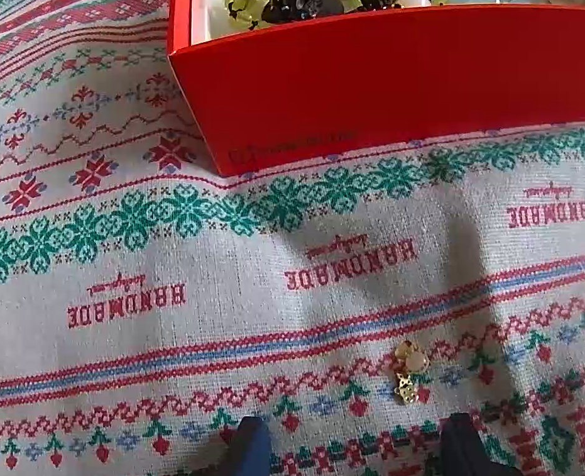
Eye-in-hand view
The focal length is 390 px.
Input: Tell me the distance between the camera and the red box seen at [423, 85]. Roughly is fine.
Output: 13 cm
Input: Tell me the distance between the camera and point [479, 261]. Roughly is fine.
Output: 13 cm
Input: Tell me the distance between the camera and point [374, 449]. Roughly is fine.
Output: 11 cm
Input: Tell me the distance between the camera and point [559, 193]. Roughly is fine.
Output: 13 cm
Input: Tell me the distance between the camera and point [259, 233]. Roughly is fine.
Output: 14 cm
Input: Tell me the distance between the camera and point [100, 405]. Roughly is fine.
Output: 12 cm
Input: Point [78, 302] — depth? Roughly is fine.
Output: 13 cm
